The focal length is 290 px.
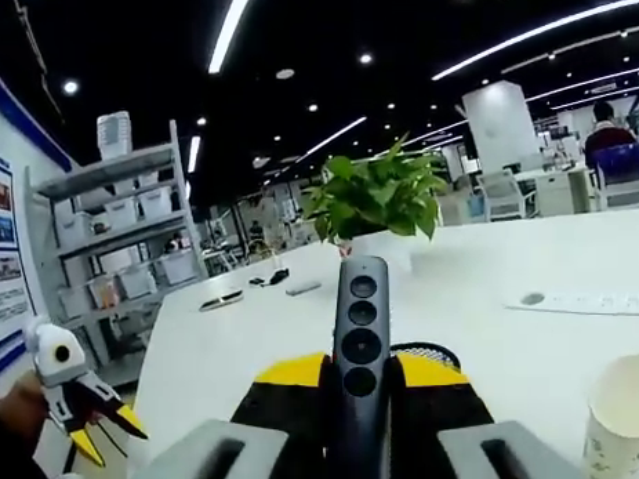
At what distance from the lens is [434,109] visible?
16.033 feet

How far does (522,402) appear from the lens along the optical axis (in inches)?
7.59

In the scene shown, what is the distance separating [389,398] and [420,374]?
0.059 feet

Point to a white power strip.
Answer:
[591,300]

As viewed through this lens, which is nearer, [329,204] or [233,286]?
[329,204]

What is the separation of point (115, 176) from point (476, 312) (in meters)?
2.949

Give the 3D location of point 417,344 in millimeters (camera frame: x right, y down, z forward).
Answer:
(77, 86, 216)

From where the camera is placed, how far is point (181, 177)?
2.166 metres

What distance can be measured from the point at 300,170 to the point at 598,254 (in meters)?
5.592

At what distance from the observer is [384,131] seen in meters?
5.170

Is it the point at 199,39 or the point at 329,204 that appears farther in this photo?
the point at 199,39

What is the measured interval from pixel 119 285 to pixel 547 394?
275.5 centimetres

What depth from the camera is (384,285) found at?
0.130 meters

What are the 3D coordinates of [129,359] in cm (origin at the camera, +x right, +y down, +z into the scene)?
(-206.6, 128.4, 242.6)

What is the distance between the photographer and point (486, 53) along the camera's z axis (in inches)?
112.38

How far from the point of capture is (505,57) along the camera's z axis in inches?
132.10

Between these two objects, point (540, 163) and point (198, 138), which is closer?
point (540, 163)

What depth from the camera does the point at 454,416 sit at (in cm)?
6.7
